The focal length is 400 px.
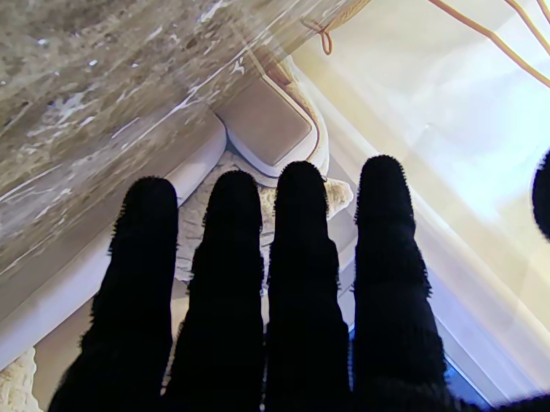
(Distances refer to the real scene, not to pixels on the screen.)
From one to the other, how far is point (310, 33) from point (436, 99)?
0.196m

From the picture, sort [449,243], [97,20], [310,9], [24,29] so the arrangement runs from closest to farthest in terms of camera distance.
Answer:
1. [24,29]
2. [97,20]
3. [310,9]
4. [449,243]

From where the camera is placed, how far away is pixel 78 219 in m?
0.501

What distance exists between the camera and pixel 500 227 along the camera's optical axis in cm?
51.4

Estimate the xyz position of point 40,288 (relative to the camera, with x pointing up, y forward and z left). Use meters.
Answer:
(-0.104, 0.520, 0.299)

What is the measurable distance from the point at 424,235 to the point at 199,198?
297 millimetres

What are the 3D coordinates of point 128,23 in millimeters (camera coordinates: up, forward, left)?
(79, 168, 63)

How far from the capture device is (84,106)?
8.33 inches

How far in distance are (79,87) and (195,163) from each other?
324 mm

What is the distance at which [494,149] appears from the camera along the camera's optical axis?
52.7 cm

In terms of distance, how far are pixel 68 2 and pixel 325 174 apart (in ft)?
1.364

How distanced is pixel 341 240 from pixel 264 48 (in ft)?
0.854

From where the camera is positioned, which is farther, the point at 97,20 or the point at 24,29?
the point at 97,20

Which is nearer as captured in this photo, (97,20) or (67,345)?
(97,20)

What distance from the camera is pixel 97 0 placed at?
0.458ft

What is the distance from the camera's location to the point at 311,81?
0.532m

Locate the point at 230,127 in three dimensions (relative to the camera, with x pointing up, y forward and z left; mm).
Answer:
(105, 522, 59)

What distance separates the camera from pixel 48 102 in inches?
7.12

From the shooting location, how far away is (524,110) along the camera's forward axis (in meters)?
0.536

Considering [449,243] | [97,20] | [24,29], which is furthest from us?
[449,243]

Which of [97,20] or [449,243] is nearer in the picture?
[97,20]

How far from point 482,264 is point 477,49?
301 mm

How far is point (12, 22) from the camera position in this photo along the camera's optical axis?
121 mm
